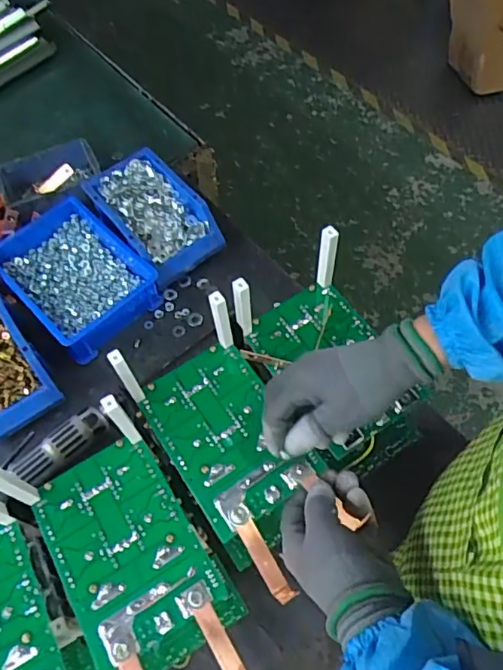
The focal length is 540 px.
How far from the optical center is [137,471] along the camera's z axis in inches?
19.11

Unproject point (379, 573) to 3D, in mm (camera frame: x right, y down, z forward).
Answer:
(92, 172, 387)

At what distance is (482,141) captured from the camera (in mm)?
1782

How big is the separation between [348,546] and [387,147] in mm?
1652

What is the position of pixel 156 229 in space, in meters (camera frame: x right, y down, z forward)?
(-0.128, -0.141, 0.719)

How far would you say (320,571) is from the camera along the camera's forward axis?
15.30 inches

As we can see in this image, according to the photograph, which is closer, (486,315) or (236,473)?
(486,315)

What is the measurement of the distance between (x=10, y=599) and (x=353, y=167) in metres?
1.619

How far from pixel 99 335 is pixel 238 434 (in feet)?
0.902

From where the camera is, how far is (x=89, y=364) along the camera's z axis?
0.685m

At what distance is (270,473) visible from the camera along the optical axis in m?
0.476

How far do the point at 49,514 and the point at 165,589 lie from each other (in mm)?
122

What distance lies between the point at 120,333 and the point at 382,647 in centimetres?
48.3

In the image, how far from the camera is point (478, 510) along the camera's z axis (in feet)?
1.301

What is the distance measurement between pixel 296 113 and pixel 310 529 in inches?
68.43

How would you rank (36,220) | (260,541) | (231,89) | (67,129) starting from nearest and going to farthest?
(260,541) < (36,220) < (67,129) < (231,89)

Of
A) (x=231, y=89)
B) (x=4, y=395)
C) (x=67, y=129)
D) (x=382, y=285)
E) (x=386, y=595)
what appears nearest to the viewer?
(x=386, y=595)

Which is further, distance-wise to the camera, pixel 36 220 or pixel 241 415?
pixel 36 220

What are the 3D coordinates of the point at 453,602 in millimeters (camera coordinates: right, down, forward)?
(146, 194, 389)

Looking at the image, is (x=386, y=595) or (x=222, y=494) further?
(x=222, y=494)

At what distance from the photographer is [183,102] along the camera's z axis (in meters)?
1.910

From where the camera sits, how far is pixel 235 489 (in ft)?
1.544

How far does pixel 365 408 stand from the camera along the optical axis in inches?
16.65
